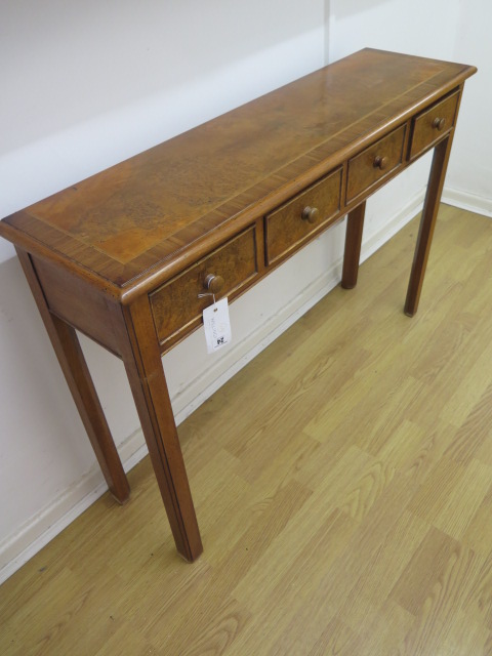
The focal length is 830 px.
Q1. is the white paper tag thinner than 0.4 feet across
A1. Yes

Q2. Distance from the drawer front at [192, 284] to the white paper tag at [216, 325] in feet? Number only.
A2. 0.4

